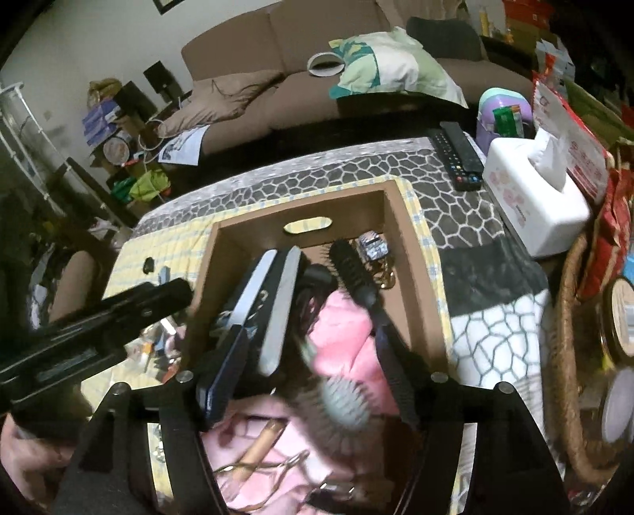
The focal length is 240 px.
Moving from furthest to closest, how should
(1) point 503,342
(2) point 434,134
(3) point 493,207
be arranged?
(2) point 434,134
(3) point 493,207
(1) point 503,342

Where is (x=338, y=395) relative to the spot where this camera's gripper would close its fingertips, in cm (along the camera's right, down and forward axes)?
(1.8, 5.8, 2.6)

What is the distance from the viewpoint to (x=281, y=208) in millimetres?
277

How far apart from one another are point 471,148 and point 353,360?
0.40 m

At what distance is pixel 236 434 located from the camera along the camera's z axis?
185 mm

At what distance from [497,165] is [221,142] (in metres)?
0.95

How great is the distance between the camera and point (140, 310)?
0.10 m

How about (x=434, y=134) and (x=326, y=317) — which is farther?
(x=434, y=134)

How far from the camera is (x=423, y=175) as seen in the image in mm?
362

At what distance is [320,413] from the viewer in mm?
158

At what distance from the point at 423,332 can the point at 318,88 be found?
0.92 meters

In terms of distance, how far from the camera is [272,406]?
6.95 inches

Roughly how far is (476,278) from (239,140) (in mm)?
937

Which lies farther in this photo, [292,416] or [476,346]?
[476,346]

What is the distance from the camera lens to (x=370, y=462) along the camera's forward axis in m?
0.15

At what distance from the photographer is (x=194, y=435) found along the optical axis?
0.05 metres

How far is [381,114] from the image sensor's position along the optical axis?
73.8cm

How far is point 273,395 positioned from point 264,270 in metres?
0.16

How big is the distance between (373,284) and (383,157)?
28.9cm

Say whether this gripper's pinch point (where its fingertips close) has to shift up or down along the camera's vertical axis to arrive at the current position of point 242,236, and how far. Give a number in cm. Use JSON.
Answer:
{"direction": "up", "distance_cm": 7.2}

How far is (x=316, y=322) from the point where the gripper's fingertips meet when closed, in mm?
102

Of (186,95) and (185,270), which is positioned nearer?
(185,270)

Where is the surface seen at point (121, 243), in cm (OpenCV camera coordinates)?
(-101.3, -10.6, 101.3)

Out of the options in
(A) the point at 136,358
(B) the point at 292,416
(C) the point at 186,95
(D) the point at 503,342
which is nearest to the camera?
(B) the point at 292,416

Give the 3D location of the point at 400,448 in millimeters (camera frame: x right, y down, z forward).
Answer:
(75, 156, 152)

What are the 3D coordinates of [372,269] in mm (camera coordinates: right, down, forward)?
(69, 6, 272)

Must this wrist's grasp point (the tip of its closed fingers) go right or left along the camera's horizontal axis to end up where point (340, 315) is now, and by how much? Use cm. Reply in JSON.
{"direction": "right", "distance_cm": 2.6}
